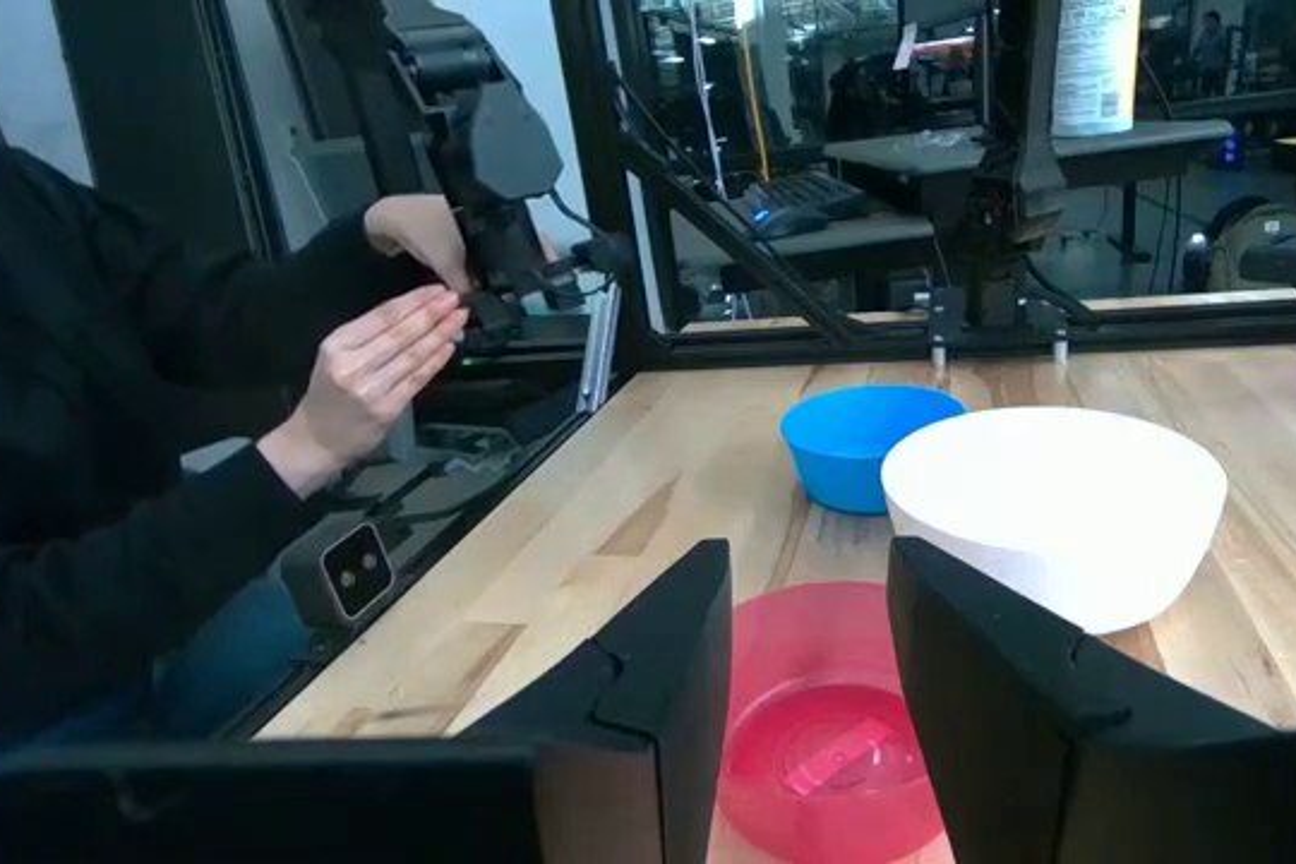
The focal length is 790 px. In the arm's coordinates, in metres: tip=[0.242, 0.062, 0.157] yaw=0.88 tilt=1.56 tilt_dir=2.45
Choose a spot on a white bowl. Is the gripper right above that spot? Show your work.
White bowl: pixel (1064, 495)
Going straight down, the gripper lands: below the image
Error right in the image ≈ 0.155 m
Error up in the image ≈ 0.306 m
Image right, in the arm's axes = (cos(yaw), sin(yaw)) = (cos(0.88), sin(0.88)) = (0.637, 0.771)
Image up, in the arm's axes = (-sin(yaw), cos(yaw)) = (-0.771, 0.637)
Move = error right × image right + error up × image up = 0.155 × (0.637, 0.771) + 0.306 × (-0.771, 0.637) = (-0.137, 0.314) m
Target = tip + move = (0.242, 0.062) + (-0.137, 0.314) = (0.105, 0.376) m
Length of the move = √((-0.137)² + 0.314²) = 0.343 m
Lined up (within 0.02 m)? 0.343 ≥ 0.02, so no
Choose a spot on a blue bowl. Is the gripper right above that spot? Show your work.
Blue bowl: pixel (846, 428)
Going straight down, the gripper lands: below the image
Error right in the image ≈ 0.046 m
Error up in the image ≈ 0.418 m
Image right, in the arm's axes = (cos(yaw), sin(yaw)) = (cos(0.88), sin(0.88)) = (0.637, 0.771)
Image up, in the arm's axes = (-sin(yaw), cos(yaw)) = (-0.771, 0.637)
Move = error right × image right + error up × image up = 0.046 × (0.637, 0.771) + 0.418 × (-0.771, 0.637) = (-0.293, 0.302) m
Target = tip + move = (0.242, 0.062) + (-0.293, 0.302) = (-0.051, 0.364) m
Length of the move = √((-0.293)² + 0.302²) = 0.421 m
Lined up (within 0.02 m)? 0.421 ≥ 0.02, so no
